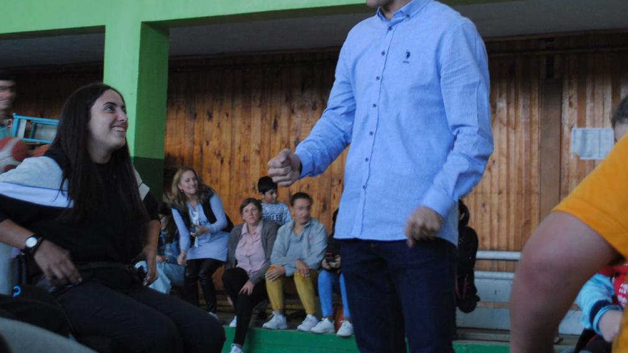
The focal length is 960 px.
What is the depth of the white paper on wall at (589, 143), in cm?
850.8
